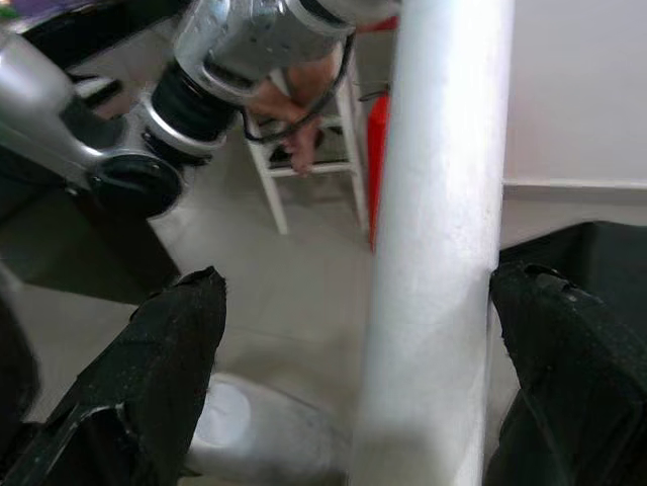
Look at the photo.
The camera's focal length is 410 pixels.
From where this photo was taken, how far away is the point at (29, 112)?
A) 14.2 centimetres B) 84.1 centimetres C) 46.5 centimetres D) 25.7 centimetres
D

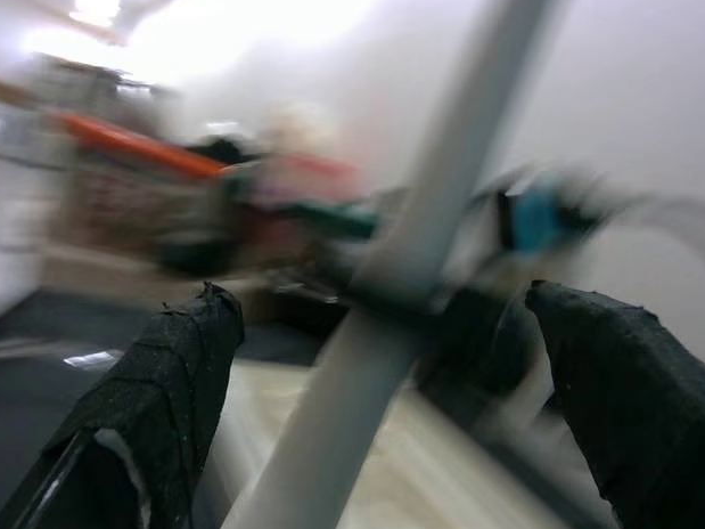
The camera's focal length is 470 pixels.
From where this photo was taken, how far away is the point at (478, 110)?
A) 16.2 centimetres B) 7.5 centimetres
A

